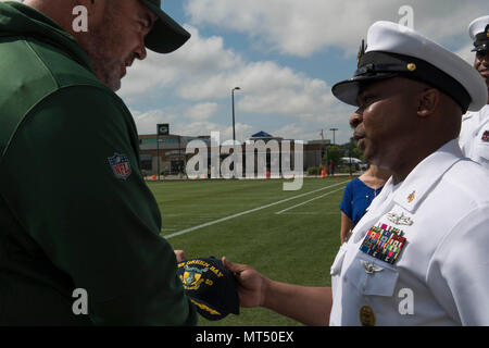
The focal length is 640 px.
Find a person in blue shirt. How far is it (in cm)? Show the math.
Pixel: (360, 197)
Edge pixels: (340, 238), (378, 168)
Apparent span = sqrt((378 - 340)**2 + (238 - 168)**2) = 80 px
Actual span ~ 50.0 cm
Depth = focal length * actual span / apparent span = 640 * 50.0 / 80 = 400.0 cm
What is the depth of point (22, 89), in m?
2.345
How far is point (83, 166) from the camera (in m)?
2.337
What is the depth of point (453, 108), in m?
2.636
